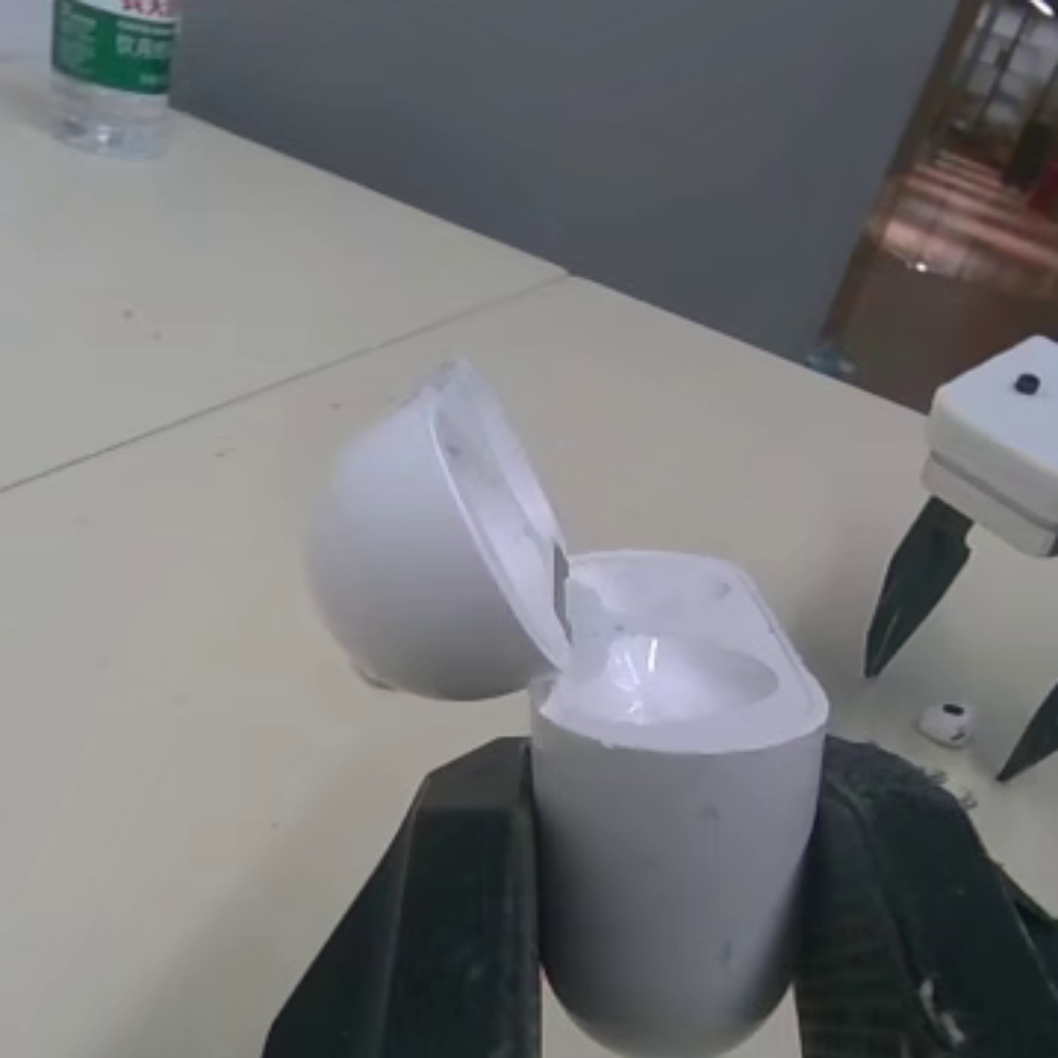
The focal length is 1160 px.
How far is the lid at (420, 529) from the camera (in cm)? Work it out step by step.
Actual size ≈ 2.0 cm
Opposite edges: (370, 429), (502, 693)
Size in the image = √((502 − 370)² + (693 − 429)²) = 295 px
Depth = focal length × actual size ÷ size in the image = 1160 × 2.0 ÷ 295 = 7.9 cm
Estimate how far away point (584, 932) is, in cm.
8.0
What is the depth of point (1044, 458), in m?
0.257
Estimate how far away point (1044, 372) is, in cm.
27.4
